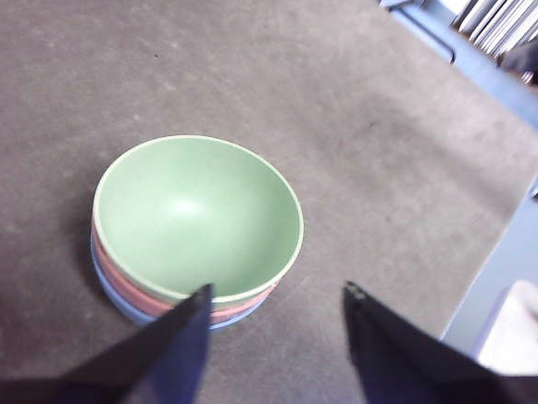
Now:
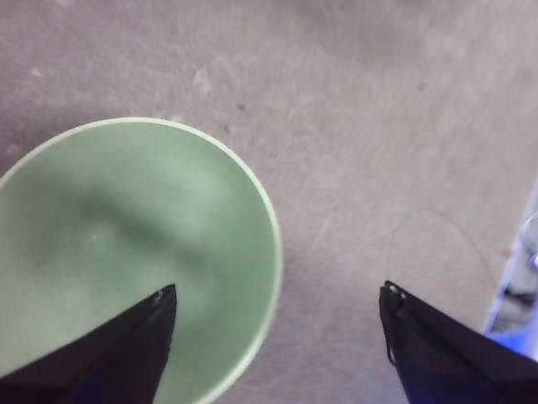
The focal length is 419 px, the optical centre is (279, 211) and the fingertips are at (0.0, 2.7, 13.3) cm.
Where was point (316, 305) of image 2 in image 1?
[286, 332]
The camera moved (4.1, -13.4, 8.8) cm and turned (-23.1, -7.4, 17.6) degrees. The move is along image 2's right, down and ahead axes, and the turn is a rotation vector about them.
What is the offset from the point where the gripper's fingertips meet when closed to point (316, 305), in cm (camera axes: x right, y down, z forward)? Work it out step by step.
Same point in image 1: (286, 332)
Lens distortion: small
Corrected for the turn = (286, 332) rotated by (23.1, 7.4, -17.6) degrees = (349, 146)
Parallax in y = 146 - 305 = -159 px
Pixels from centre = 146 - 211 = -65 px
Depth = (focal length · move down - pixels from centre · move ahead) / parallax = (419 · (-13.4) - (-65) · 8.8) / (-159) = (-5614.6 - (-572)) / (-159) = -5042.6 / (-159) = 31.7 cm
Right of the camera = (x - centre x) · depth / focal length = (316 - 279) · 31.7 / 419 = 2.8 cm
Down from the camera = (y - centre y) · depth / focal length = (305 - 211) · 31.7 / 419 = 7.1 cm
Offset = (right, down, depth) - fingertips = (2.8, 7.1, 31.7) - (0.0, 2.7, 13.3) = (2.8, 4.4, 18.4) cm
Would closing now pinch that exact spot? no
